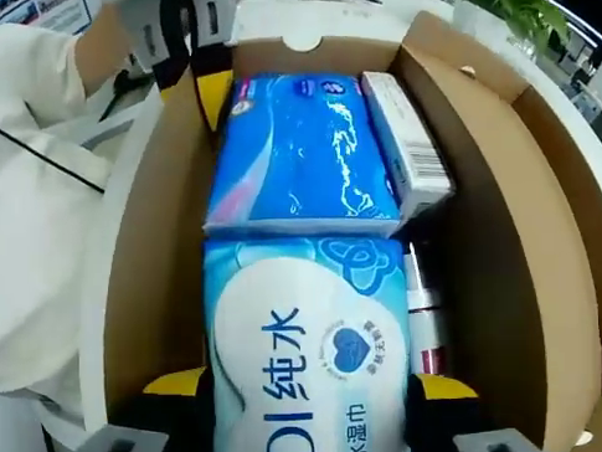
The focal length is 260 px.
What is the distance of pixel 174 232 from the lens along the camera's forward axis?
0.420ft

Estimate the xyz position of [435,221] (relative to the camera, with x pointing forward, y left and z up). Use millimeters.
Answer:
(148, -83, 5)

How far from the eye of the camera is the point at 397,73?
0.177 metres

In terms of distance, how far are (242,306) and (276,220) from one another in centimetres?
4.4

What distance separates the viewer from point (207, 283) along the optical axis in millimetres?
109

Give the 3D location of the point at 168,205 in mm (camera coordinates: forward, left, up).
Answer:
(124, 69, 12)

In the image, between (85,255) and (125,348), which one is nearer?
(125,348)

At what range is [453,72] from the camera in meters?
0.172

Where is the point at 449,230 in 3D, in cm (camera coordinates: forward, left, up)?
(13.3, -8.5, 0.0)

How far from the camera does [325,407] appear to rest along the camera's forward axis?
77 mm

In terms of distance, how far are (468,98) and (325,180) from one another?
13.0 centimetres

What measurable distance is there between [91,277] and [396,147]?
248 millimetres

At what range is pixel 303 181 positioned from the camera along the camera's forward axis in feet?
0.444

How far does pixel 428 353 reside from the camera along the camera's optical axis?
4.58 inches

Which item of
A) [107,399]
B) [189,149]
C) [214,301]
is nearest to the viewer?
[107,399]

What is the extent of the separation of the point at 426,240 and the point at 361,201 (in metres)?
0.054

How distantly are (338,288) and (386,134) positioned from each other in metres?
0.105

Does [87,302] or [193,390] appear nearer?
[193,390]

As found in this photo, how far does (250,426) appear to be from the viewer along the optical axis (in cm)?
7.3

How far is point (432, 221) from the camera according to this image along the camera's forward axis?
14.9cm

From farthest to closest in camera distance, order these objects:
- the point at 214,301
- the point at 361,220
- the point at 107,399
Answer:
the point at 361,220 → the point at 214,301 → the point at 107,399

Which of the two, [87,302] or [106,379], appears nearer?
[106,379]

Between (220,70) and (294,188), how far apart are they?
0.107 meters
